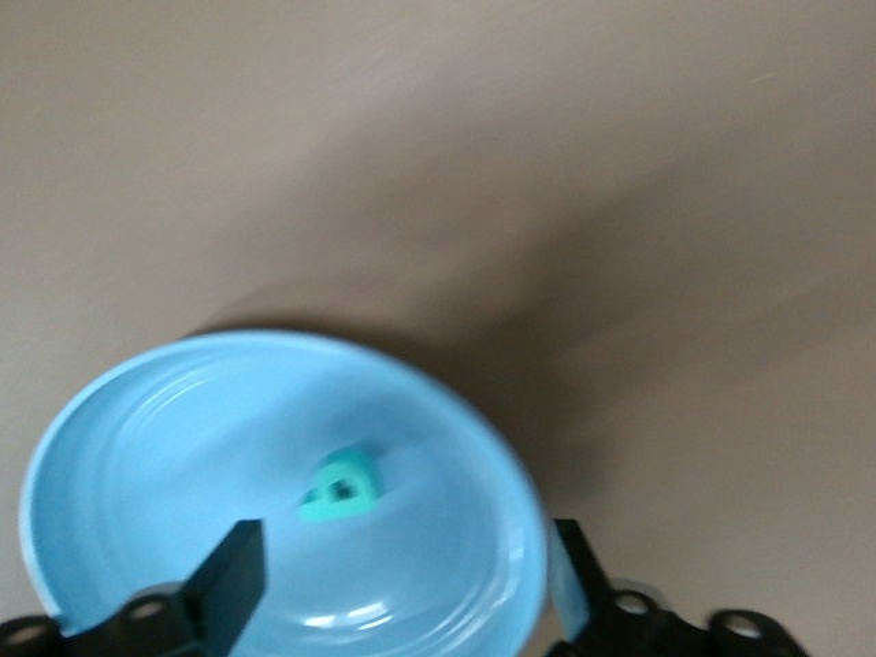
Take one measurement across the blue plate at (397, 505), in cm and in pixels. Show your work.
Real size ≈ 18.2 cm
Edges: (23, 494), (533, 494)
Apparent size = 533 - 23 = 510 px
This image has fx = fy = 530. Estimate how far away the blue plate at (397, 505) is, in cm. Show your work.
Distance from the camera = focal length × real size / apparent size = 530 × 18.2 / 510 = 18.9 cm
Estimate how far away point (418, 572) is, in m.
0.221
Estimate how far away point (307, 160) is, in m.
0.173
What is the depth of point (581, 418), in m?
0.203
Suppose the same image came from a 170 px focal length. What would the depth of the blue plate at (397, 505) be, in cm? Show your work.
Distance from the camera = focal length × real size / apparent size = 170 × 18.2 / 510 = 6.1 cm
